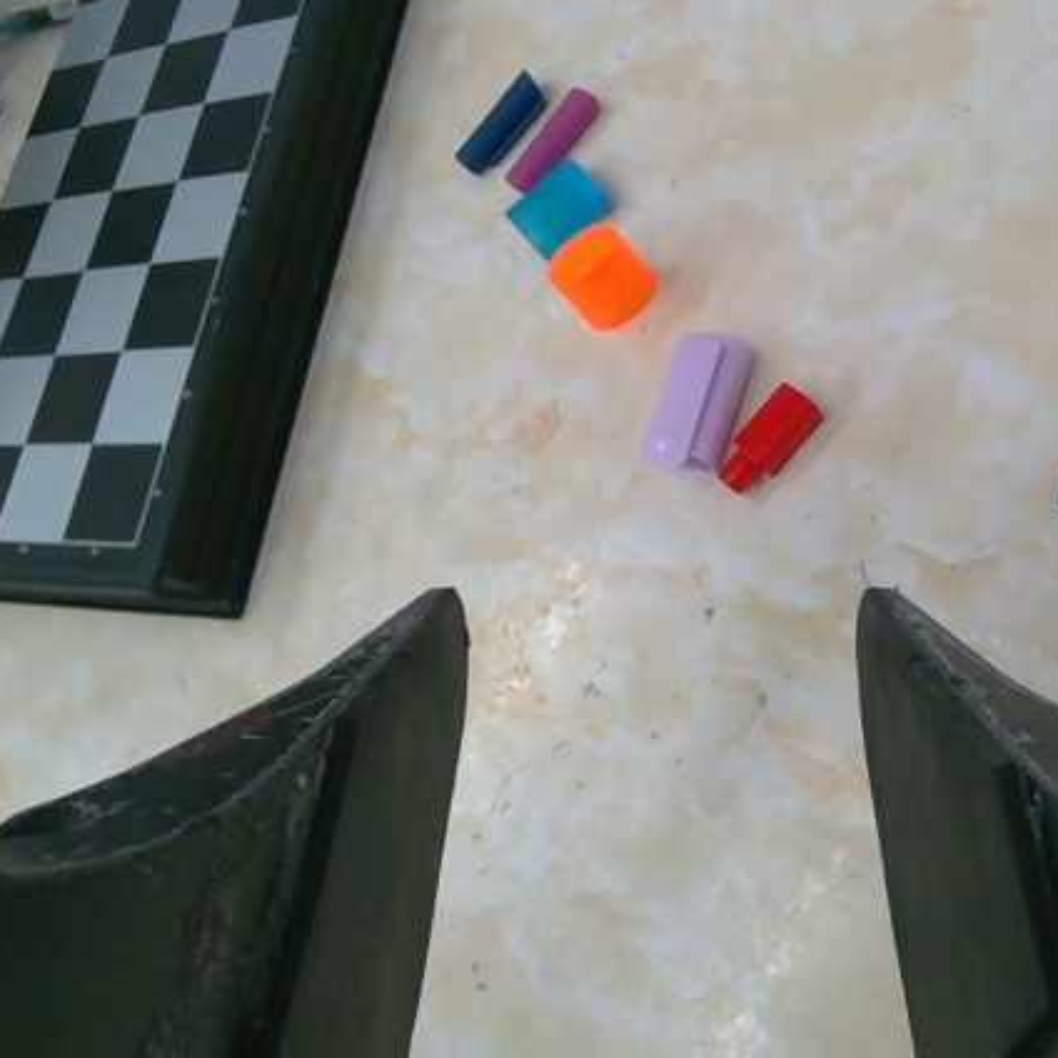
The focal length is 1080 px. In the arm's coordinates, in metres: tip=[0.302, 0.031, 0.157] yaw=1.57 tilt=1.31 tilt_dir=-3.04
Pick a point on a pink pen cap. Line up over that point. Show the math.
Pink pen cap: pixel (709, 365)
Going straight down, the gripper lands at: (875, 768)
Error right in the picture ≈ -0.037 m
Error up in the picture ≈ 0.114 m
Picture right, in the arm's axes = (cos(yaw), sin(yaw)) = (cos(1.57), sin(1.57)) = (0.001, 1.000)
Picture up, in the arm's axes = (-sin(yaw), cos(yaw)) = (-1.000, 0.001)
Move = error right × picture right + error up × picture up = -0.037 × (0.001, 1.000) + 0.114 × (-1.000, 0.001) = (-0.114, -0.037) m
Target = tip + move = (0.302, 0.031) + (-0.114, -0.037) = (0.188, -0.006) m
Length of the move = √((-0.114)² + (-0.037)²) = 0.120 m
Lined up to begin with (within 0.02 m)? 0.120 ≥ 0.02, so no
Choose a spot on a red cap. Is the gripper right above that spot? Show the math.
Red cap: pixel (782, 422)
Going straight down, the gripper lands at: (875, 768)
Error right in the picture ≈ -0.017 m
Error up in the picture ≈ 0.094 m
Picture right, in the arm's axes = (cos(yaw), sin(yaw)) = (cos(1.57), sin(1.57)) = (0.001, 1.000)
Picture up, in the arm's axes = (-sin(yaw), cos(yaw)) = (-1.000, 0.001)
Move = error right × picture right + error up × picture up = -0.017 × (0.001, 1.000) + 0.094 × (-1.000, 0.001) = (-0.094, -0.017) m
Target = tip + move = (0.302, 0.031) + (-0.094, -0.017) = (0.208, 0.014) m
Length of the move = √((-0.094)² + (-0.017)²) = 0.096 m
Lined up (within 0.02 m)? 0.096 ≥ 0.02, so no
